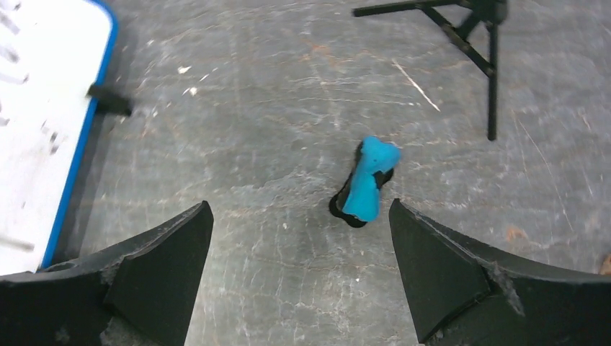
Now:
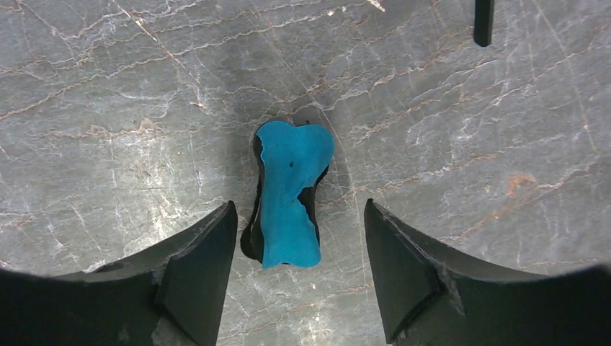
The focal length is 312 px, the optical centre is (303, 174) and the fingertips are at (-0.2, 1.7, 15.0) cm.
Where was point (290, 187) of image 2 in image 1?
[371, 171]
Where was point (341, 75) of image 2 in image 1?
[410, 133]
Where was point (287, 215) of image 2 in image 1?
[366, 185]
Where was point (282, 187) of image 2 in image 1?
[366, 170]
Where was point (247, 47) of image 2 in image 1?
[366, 107]
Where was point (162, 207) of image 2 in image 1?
[296, 167]
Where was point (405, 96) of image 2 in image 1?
[443, 154]
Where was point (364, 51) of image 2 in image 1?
[424, 125]
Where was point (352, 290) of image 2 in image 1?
[386, 267]
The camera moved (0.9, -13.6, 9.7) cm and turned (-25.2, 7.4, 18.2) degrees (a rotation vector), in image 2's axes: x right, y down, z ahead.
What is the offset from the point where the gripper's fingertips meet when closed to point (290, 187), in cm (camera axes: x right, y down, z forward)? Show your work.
Match in image 1: (371, 171)
Lens distortion: small
Without the rotation = (371, 171) rotated by (25.2, -7.4, -18.2) degrees = (307, 9)
Shift in y = 9 − 187 = -178 px
Pixels from centre = 9 − 174 = -165 px
Depth = (focal length × move down − pixels from centre × move ahead) ÷ shift = (312 × (-13.6) − (-165) × 9.7) ÷ (-178) = (-4243.2 − (-1600.5)) ÷ (-178) = -2642.7 ÷ (-178) = 14.8 cm
Right of the camera = (x − centre x) × depth ÷ focal length = (290 − 303) × 14.8 ÷ 312 = -0.6 cm
Down from the camera = (y − centre y) × depth ÷ focal length = (187 − 174) × 14.8 ÷ 312 = 0.6 cm
From the fingertips = (right, down, depth) − fingertips = (-0.6, 0.6, 14.8) − (-0.2, 1.7, 15.0) = (-0.4, -1.1, -0.2) cm
Is that point where the fingertips would close? maybe
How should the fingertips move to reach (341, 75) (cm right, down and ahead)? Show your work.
Match in image 1: (410, 133)
Lens distortion: small
Without the rotation = (410, 133) rotated by (25.2, -7.4, -18.2) degrees = (338, -52)
Shift in y = -52 − 75 = -127 px
Pixels from centre = -52 − 174 = -226 px
Depth = (focal length × move down − pixels from centre × move ahead) ÷ shift = (312 × (-13.6) − (-226) × 9.7) ÷ (-127) = (-4243.2 − (-2192.2)) ÷ (-127) = -2051 ÷ (-127) = 16.1 cm
Right of the camera = (x − centre x) × depth ÷ focal length = (341 − 303) × 16.1 ÷ 312 = 2.0 cm
Down from the camera = (y − centre y) × depth ÷ focal length = (75 − 174) × 16.1 ÷ 312 = -5.1 cm
From the fingertips = (right, down, depth) − fingertips = (2.0, -5.1, 16.1) − (-0.2, 1.7, 15.0) = (2.2, -6.8, 1.1) cm
Is that point where the fingertips would close? no
